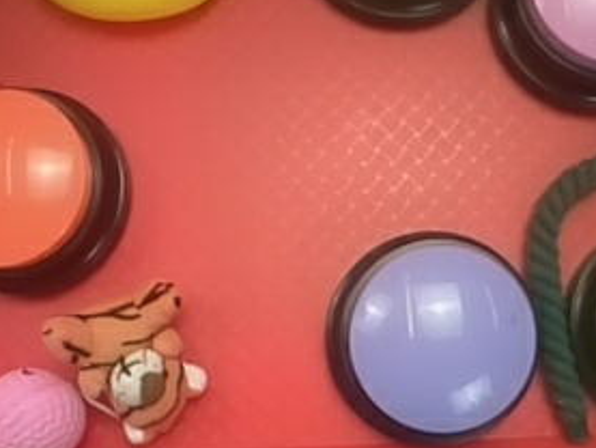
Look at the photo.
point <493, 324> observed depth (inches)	10.6
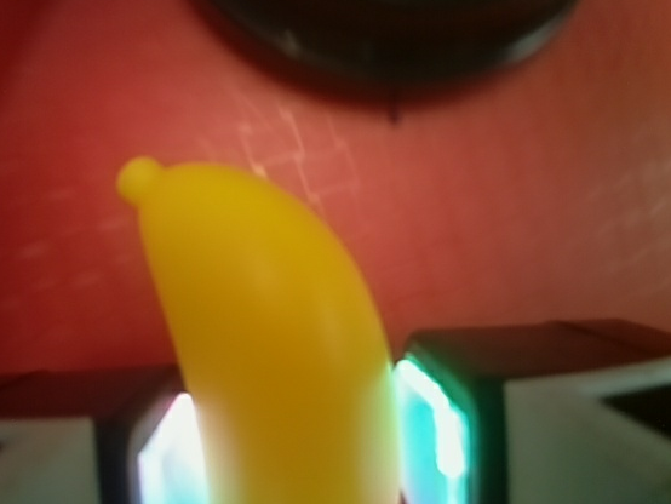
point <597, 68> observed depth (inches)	3.8
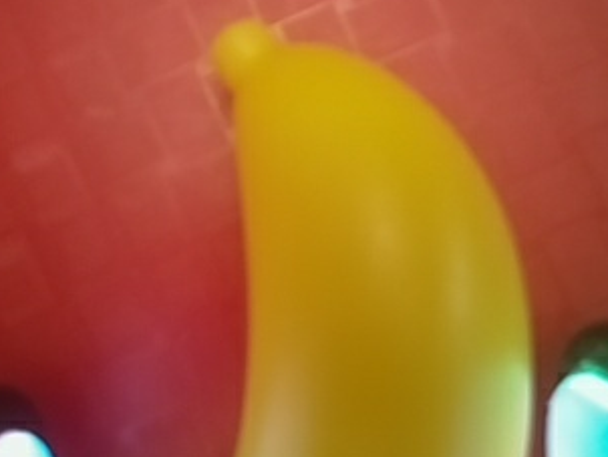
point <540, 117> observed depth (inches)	3.2
